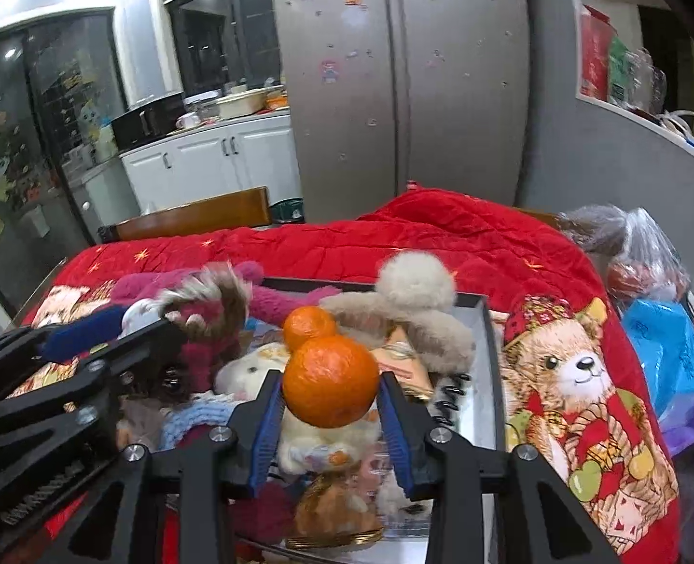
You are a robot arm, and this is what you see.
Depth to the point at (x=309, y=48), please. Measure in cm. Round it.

78 cm

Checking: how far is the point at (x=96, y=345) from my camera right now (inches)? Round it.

5 in

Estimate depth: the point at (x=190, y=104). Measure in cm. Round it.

150 cm

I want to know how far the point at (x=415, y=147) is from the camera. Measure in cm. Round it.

100 cm

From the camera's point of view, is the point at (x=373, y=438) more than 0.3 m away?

no

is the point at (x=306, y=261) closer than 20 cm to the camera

no

